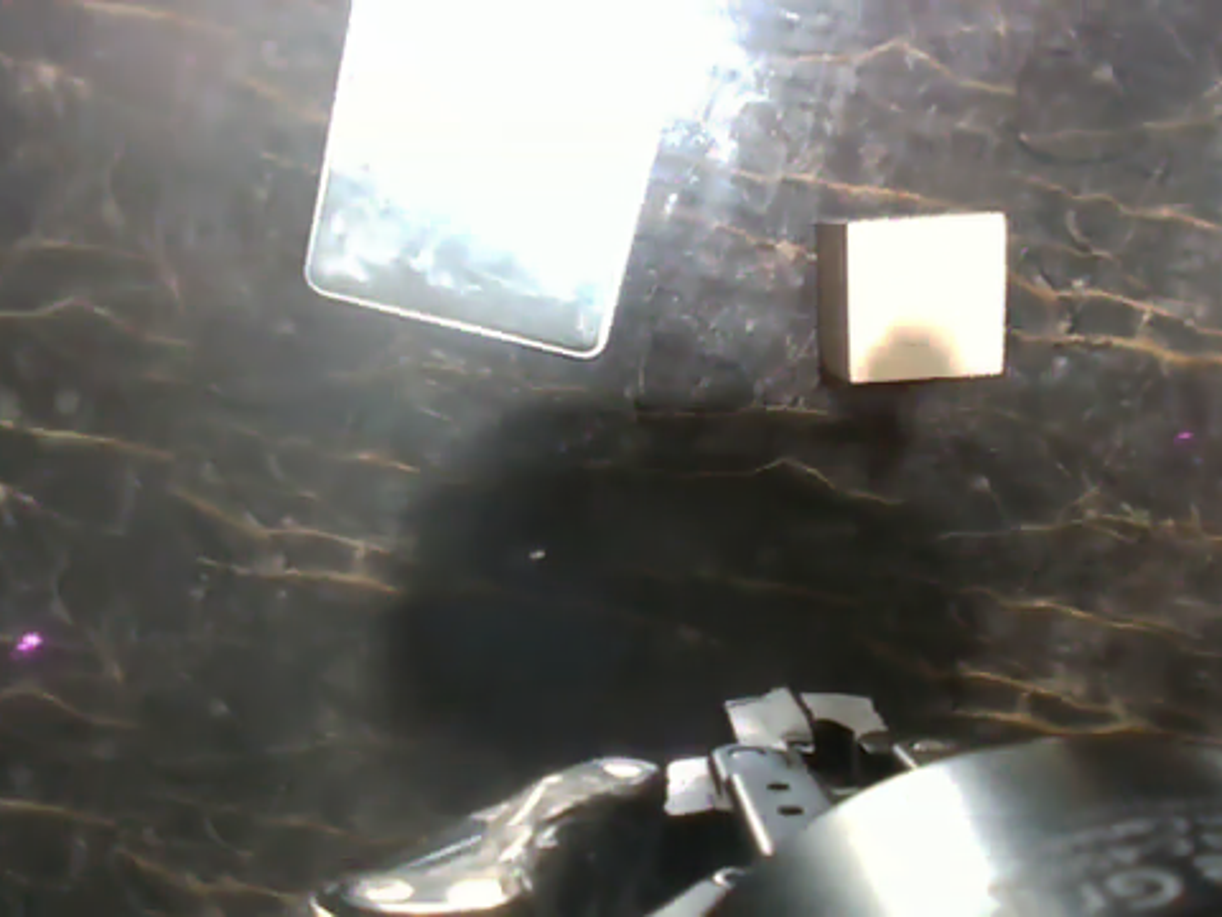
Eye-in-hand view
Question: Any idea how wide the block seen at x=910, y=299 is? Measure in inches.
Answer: 2.4

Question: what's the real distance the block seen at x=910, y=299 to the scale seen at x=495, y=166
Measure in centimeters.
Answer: 14.5

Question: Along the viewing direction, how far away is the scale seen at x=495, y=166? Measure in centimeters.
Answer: 39.3

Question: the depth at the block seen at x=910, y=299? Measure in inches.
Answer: 14.2

